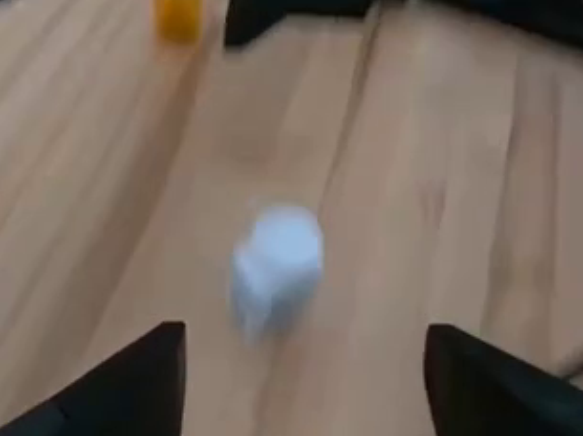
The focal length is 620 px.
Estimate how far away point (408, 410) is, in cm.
39.4
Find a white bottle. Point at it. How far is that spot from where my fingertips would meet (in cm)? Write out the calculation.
Where the fingertips would meet: at (317, 359), depth ≈ 11.0 cm
White bottle: at (278, 264), depth ≈ 33.7 cm
Forward = object depth − fingertip depth = 33.7 − 11.0 = 22.7 cm
Right of the fingertips ≈ -0.1 cm
Down from the fingertips ≈ -1.2 cm
Straight-line distance = √(forward² + right² + down²) = √(22.7² + (-0.1)² + (-1.2)²) = 22.7 cm
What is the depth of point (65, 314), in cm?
39.0
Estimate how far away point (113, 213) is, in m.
0.434
